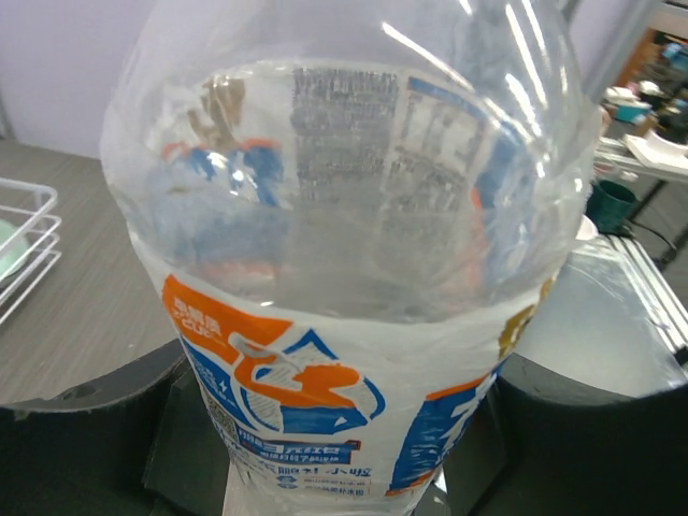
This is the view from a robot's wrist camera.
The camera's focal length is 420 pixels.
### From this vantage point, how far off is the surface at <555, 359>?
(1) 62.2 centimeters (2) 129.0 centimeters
(1)

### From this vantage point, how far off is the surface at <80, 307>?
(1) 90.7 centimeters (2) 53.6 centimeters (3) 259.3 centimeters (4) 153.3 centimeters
(2)

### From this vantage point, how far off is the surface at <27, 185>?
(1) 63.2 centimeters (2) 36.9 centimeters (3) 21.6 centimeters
(1)

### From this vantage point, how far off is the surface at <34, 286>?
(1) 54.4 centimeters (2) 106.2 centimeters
(1)

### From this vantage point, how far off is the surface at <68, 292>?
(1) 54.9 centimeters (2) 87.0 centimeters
(1)

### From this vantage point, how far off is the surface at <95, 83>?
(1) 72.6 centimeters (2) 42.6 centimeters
(1)

